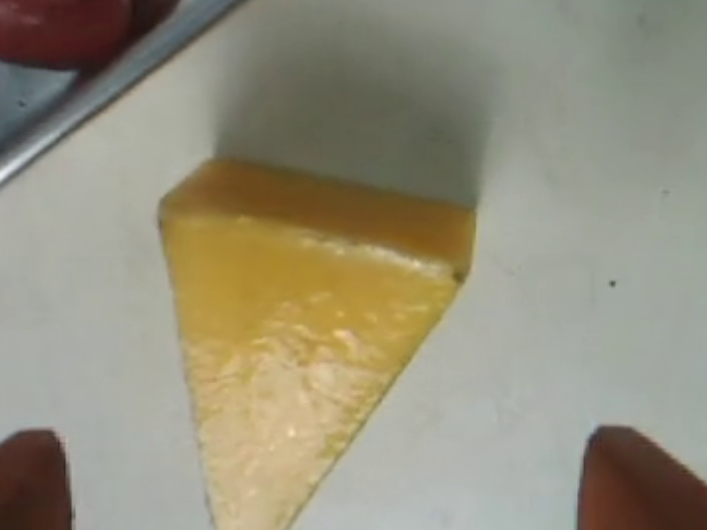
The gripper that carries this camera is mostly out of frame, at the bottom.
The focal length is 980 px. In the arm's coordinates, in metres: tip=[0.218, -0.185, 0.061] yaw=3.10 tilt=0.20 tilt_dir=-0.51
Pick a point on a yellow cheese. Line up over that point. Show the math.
Yellow cheese: pixel (305, 329)
Spot straight below the gripper: (360, 394)
Gap right in the picture ~ -0.008 m
Gap up in the picture ~ 0.010 m
Picture right, in the arm's axes = (cos(yaw), sin(yaw)) = (cos(3.10), sin(3.10)) = (-0.999, 0.042)
Picture up, in the arm's axes = (-sin(yaw), cos(yaw)) = (-0.042, -0.999)
Move = gap right * picture right + gap up * picture up = -0.008 * (-0.999, 0.042) + 0.010 * (-0.042, -0.999) = (0.008, -0.010) m
New position = tip + move = (0.218, -0.185) + (0.008, -0.010) = (0.226, -0.195) m
Distance to move = sqrt(0.008**2 + (-0.010)**2) = 0.013 m
Lined up to begin with (within 0.02 m)? 0.013 < 0.02, so yes
